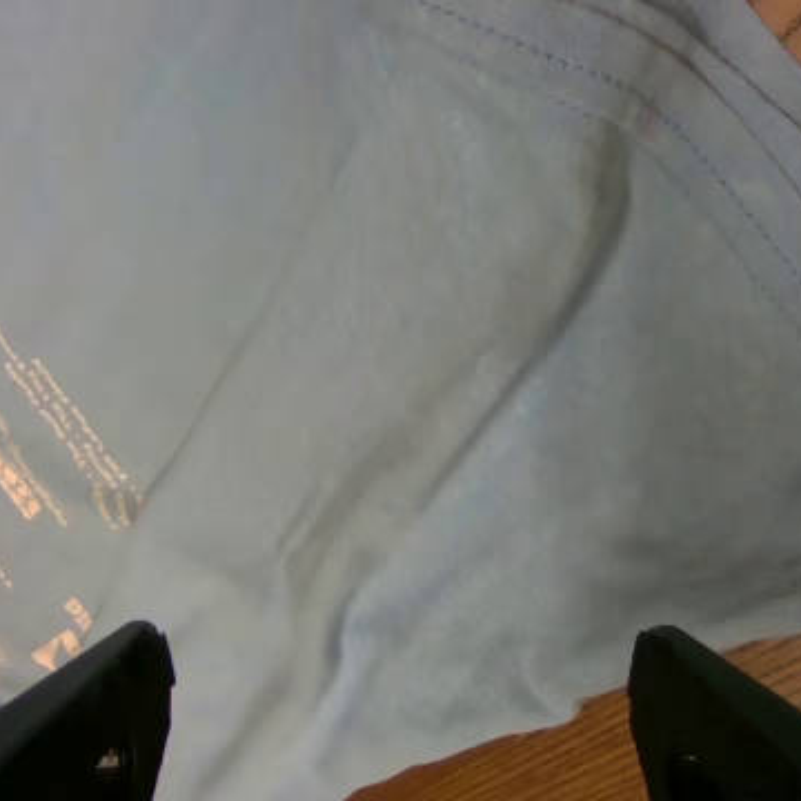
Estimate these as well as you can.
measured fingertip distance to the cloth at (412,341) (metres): 0.112
